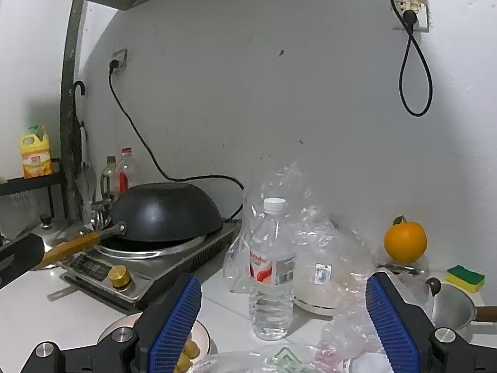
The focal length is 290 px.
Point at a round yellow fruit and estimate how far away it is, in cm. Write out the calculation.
Location: (404, 238)
Opposite edges: (397, 261), (413, 221)
Apparent span = √((413 - 397)² + (261 - 221)²) = 43 px
Actual span ≈ 8.9 cm
Distance from the camera = focal length · actual span / apparent span = 290 · 8.9 / 43 = 60.0 cm
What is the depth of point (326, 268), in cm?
50.7
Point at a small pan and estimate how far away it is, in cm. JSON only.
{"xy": [454, 310], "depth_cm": 40.5}
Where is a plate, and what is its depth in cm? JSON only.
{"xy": [198, 336], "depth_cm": 40.4}
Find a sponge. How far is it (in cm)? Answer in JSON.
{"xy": [459, 276], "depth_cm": 57.2}
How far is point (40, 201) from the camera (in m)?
1.014
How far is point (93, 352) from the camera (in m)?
0.062
